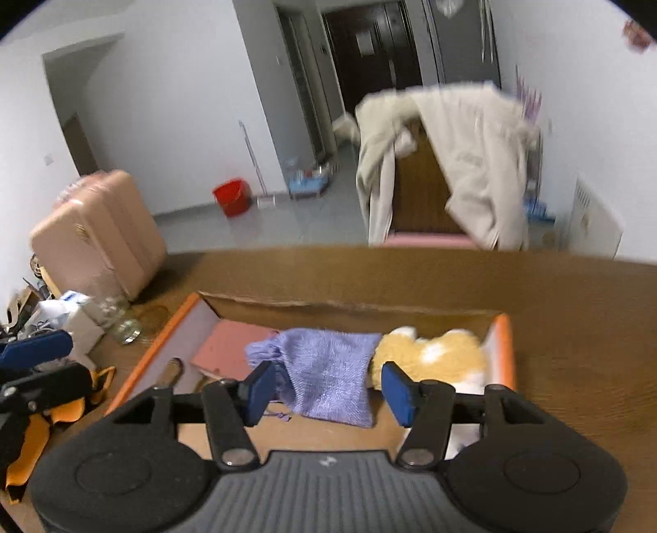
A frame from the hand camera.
Q: Is a red bucket in the frame?
A: Yes
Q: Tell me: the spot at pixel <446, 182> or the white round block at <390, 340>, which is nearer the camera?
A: I don't see any white round block in this image.
